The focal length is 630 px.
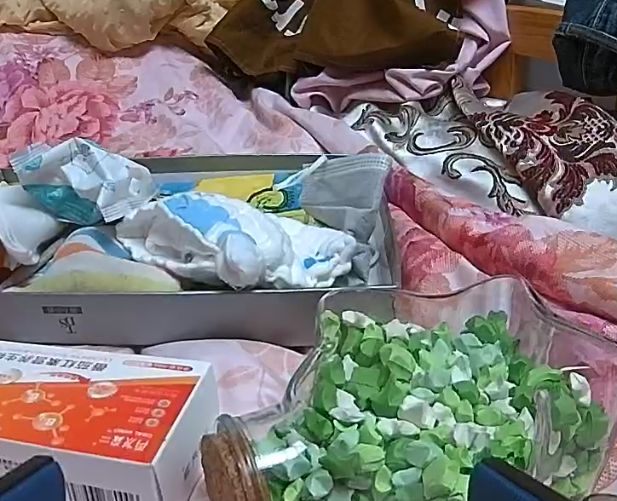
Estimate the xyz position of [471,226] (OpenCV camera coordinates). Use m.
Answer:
(0.106, -0.017, 0.404)

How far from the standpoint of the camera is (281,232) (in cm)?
35.4

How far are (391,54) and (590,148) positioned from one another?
0.926ft

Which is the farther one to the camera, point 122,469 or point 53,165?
point 53,165

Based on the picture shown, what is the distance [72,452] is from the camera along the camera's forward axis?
0.208m

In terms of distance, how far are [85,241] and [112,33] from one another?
505mm

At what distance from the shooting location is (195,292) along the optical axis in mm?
325

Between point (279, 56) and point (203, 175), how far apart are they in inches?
10.92

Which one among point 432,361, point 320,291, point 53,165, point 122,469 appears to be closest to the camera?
point 122,469

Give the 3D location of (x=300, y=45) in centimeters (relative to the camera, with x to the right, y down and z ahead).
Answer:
(-0.7, -23.7, 70.4)

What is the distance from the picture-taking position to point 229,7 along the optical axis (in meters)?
0.836

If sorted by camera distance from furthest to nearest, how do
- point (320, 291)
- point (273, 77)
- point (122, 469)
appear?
point (273, 77)
point (320, 291)
point (122, 469)

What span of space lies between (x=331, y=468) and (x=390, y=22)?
0.549 meters

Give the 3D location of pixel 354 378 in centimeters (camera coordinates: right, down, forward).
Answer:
(1.9, 5.1, 25.0)

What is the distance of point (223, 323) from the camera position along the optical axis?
331mm

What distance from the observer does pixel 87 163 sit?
376 millimetres

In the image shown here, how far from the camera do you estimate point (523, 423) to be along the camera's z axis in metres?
0.219

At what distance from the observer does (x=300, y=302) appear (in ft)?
1.062

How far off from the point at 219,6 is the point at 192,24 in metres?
0.073

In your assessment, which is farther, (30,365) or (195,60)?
(195,60)

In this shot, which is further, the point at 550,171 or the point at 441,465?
the point at 550,171

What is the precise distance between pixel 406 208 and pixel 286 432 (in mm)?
289

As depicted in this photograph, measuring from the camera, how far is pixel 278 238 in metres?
0.345
